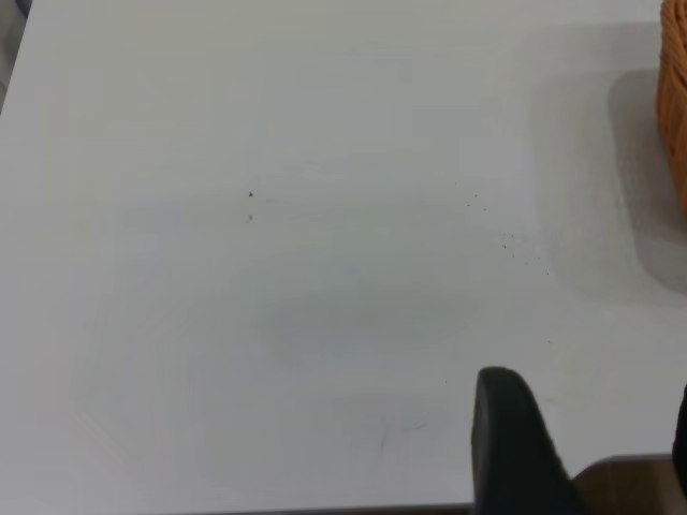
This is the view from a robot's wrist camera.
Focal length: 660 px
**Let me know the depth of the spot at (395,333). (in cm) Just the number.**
44.5

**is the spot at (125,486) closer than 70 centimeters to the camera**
Yes.

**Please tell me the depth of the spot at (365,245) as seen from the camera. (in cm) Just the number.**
47.7

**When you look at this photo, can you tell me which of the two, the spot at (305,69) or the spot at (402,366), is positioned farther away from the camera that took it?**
spot at (305,69)

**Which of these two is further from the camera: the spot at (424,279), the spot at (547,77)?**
spot at (547,77)

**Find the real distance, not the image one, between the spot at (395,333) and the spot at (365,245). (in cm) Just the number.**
7.2

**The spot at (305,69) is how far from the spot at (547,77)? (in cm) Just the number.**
20.1

